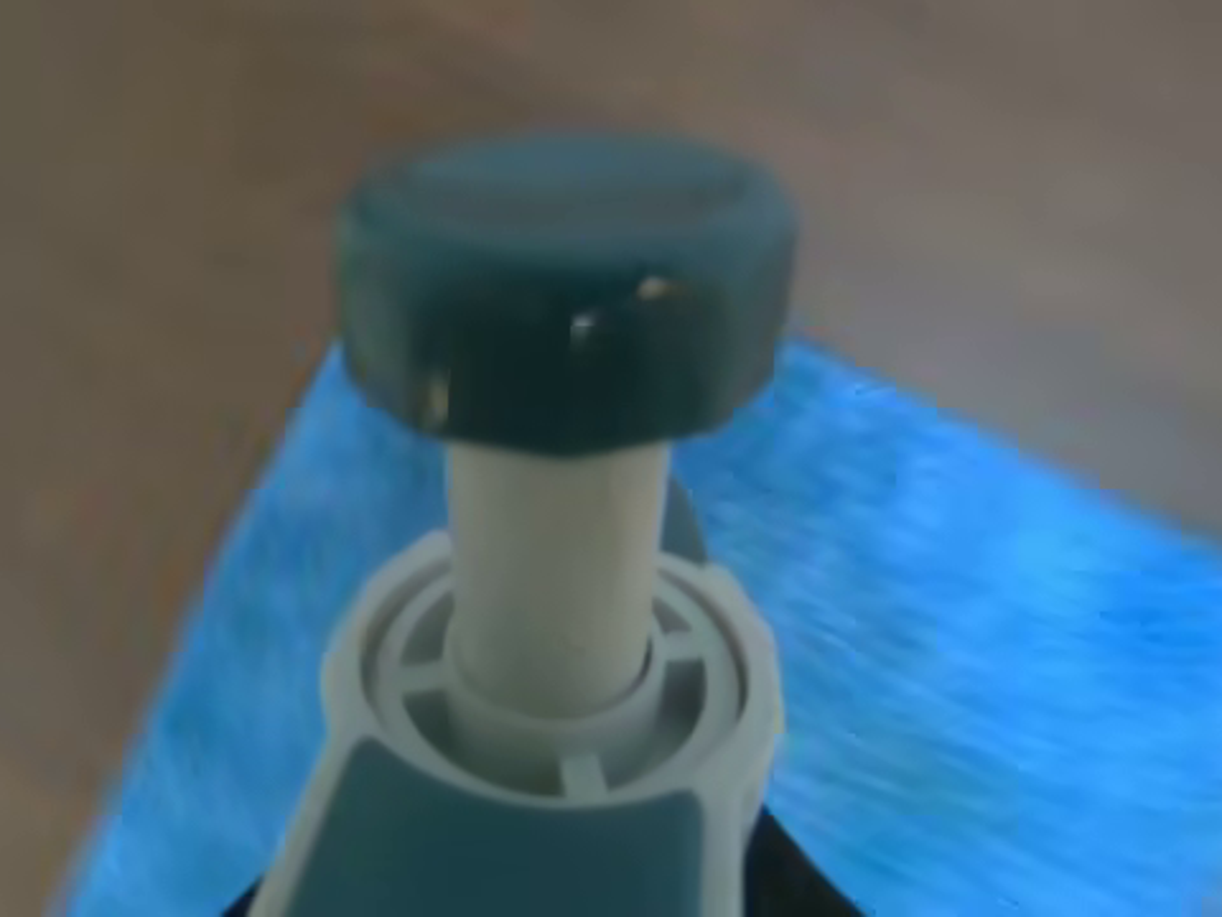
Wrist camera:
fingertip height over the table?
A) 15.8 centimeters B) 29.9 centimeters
A

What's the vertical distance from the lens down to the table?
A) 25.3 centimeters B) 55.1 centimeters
A

